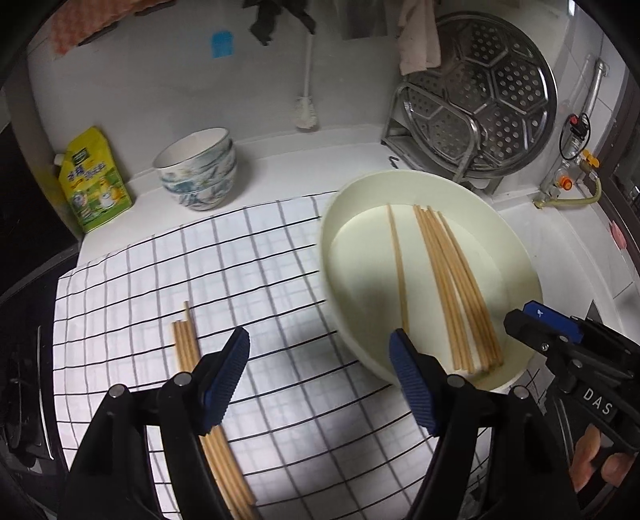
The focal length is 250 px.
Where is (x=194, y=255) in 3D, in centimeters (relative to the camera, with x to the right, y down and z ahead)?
(-16.6, -1.7, 29.4)

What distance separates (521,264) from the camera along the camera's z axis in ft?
0.834

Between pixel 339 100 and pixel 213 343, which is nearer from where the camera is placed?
pixel 213 343

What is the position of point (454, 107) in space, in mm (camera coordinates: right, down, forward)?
(217, -259, 287)

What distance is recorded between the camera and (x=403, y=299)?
262 mm

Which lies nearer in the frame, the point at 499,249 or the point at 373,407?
the point at 373,407

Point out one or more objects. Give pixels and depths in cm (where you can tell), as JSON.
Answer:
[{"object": "steamer rack", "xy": [486, 92], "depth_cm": 23.7}, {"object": "white counter", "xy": [304, 160], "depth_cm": 43.5}, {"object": "detergent pouch", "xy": [94, 180]}]

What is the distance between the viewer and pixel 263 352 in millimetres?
242

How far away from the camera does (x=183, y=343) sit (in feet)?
0.768

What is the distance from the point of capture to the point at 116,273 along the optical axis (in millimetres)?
264

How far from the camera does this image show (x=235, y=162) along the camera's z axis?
32.0 centimetres

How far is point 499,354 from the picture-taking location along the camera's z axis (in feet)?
0.711

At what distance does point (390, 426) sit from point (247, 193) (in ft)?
1.244

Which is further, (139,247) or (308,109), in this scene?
(308,109)

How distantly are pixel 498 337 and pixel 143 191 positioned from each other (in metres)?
0.618

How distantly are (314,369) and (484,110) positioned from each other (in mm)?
439

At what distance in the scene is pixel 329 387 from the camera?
0.751 feet

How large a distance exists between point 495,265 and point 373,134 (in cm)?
37.5
